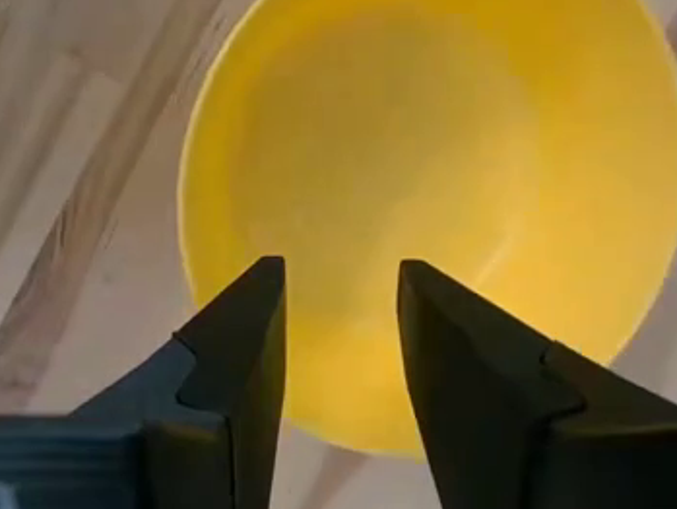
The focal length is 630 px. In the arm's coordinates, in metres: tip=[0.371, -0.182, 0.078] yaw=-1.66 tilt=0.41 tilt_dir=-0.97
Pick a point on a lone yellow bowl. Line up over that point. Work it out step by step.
Lone yellow bowl: pixel (435, 160)
Spot straight below the gripper: (262, 233)
Offset right in the picture ≈ 0.049 m
Offset up in the picture ≈ 0.018 m
Picture right, in the arm's axes = (cos(yaw), sin(yaw)) = (cos(-1.66), sin(-1.66)) = (-0.089, -0.996)
Picture up, in the arm's axes = (-sin(yaw), cos(yaw)) = (0.996, -0.089)
Move = offset right · picture right + offset up · picture up = 0.049 · (-0.089, -0.996) + 0.018 · (0.996, -0.089) = (0.014, -0.050) m
Goal = tip + move = (0.371, -0.182) + (0.014, -0.050) = (0.385, -0.232) m
Length of the move = √(0.014² + (-0.050)²) = 0.052 m
Lined up before moving (within 0.02 m)? 0.052 ≥ 0.02, so no
